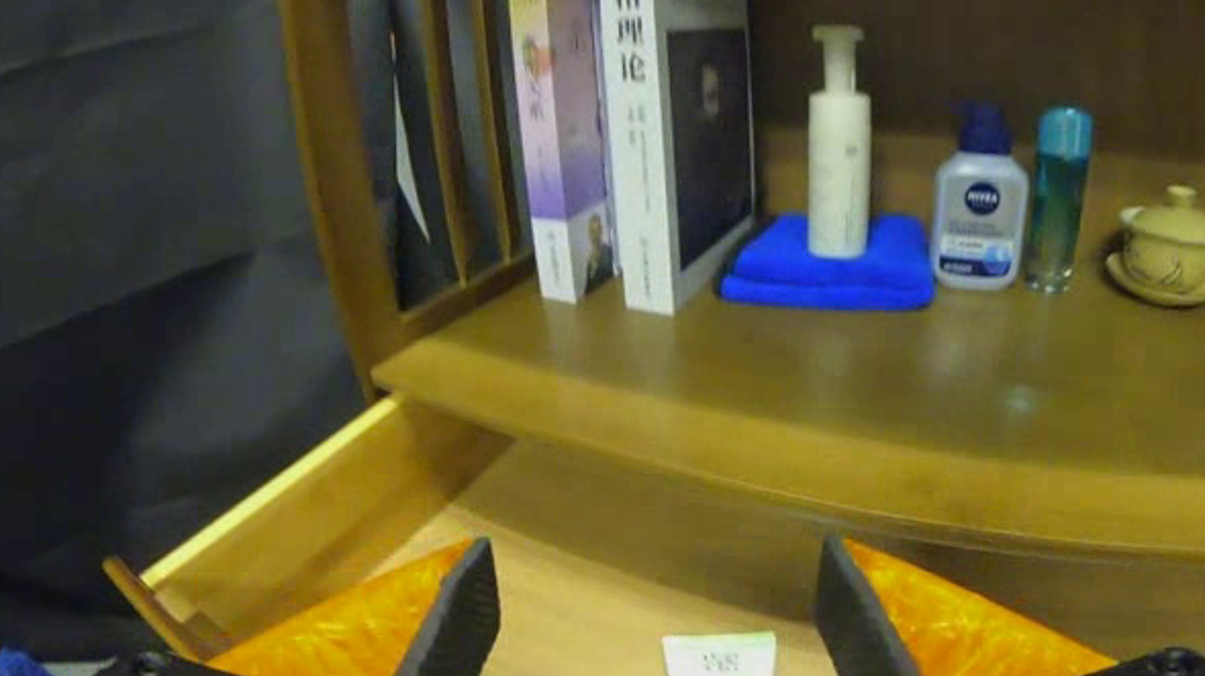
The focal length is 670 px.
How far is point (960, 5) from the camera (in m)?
0.428
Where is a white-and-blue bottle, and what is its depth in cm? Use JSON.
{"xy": [977, 227], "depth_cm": 39.4}
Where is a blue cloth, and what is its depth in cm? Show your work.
Pixel: (779, 278)
Edge pixels: (734, 262), (928, 262)
Apparent span = 928 - 734 = 194 px
Actual span ≈ 12.5 cm
Depth = focal length * actual span / apparent span = 670 * 12.5 / 194 = 43.2 cm
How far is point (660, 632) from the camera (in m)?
0.292
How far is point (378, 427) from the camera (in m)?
0.350
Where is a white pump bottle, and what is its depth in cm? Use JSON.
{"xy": [842, 111], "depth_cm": 41.9}
